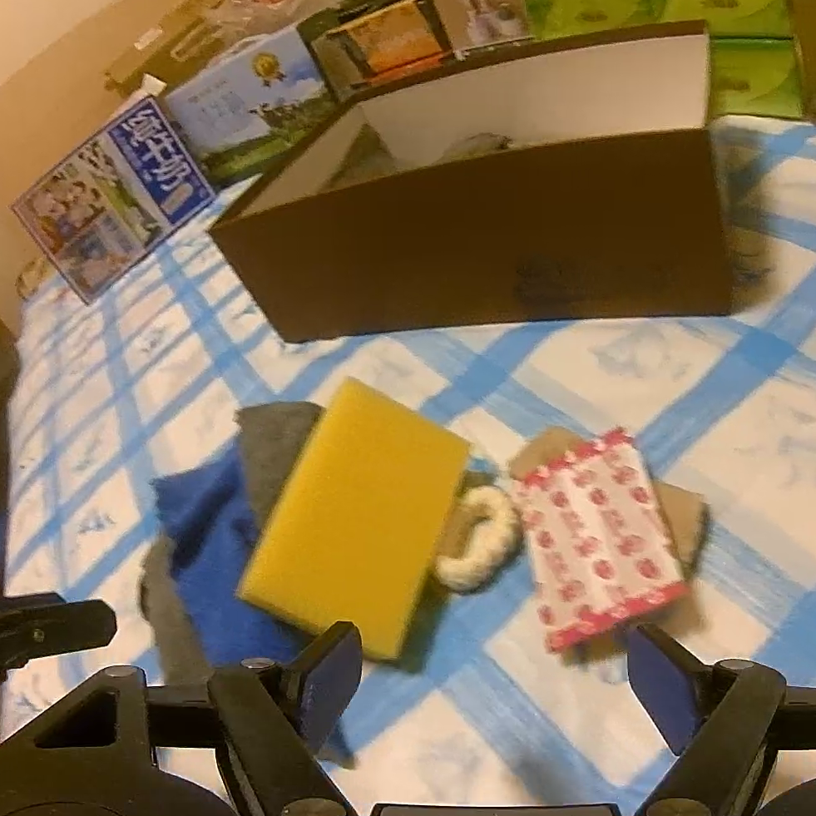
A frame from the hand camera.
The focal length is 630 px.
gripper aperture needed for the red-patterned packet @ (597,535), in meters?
Roughly 0.058 m.
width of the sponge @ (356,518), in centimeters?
Roughly 7.4 cm.
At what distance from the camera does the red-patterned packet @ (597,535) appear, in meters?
Roughly 0.246 m.
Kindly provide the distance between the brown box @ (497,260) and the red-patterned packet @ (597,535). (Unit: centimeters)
Roughly 18.5 cm.
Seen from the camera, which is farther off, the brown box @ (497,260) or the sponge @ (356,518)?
The brown box.
